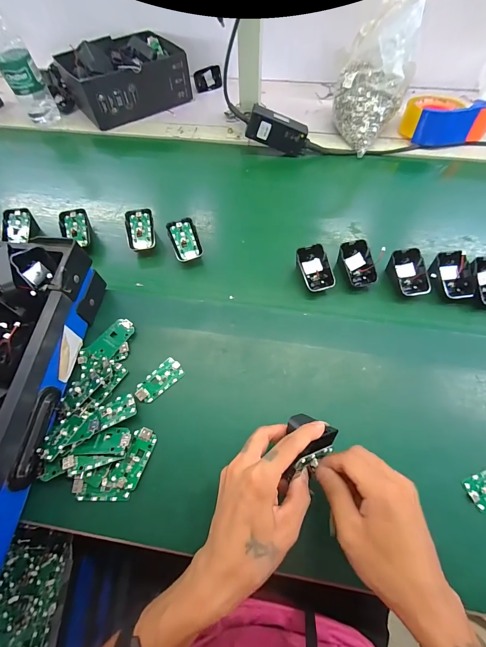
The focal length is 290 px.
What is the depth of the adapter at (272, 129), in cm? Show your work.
Edge pixels: (247, 122), (305, 145)
Physical span ≈ 12.0 cm
Apparent span = sqrt((305 - 247)^2 + (145 - 122)^2) = 62 px
Distance = focal length * physical span / apparent span = 290 * 12.0 / 62 = 56.1 cm
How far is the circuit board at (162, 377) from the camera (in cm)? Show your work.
Edge pixels: (137, 399), (180, 363)
Physical span ≈ 7.2 cm
Apparent span = sqrt((180 - 137)^2 + (399 - 363)^2) = 56 px
Distance = focal length * physical span / apparent span = 290 * 7.2 / 56 = 37.3 cm
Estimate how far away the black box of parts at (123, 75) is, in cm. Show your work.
Edge pixels: (70, 94), (186, 55)
Physical span ≈ 27.8 cm
Apparent span = sqrt((186 - 70)^2 + (94 - 55)^2) = 122 px
Distance = focal length * physical span / apparent span = 290 * 27.8 / 122 = 66.1 cm
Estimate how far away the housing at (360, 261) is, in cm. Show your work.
Edge pixels: (348, 241), (364, 287)
Physical span ≈ 7.4 cm
Apparent span = sqrt((364 - 348)^2 + (287 - 241)^2) = 49 px
Distance = focal length * physical span / apparent span = 290 * 7.4 / 49 = 43.8 cm
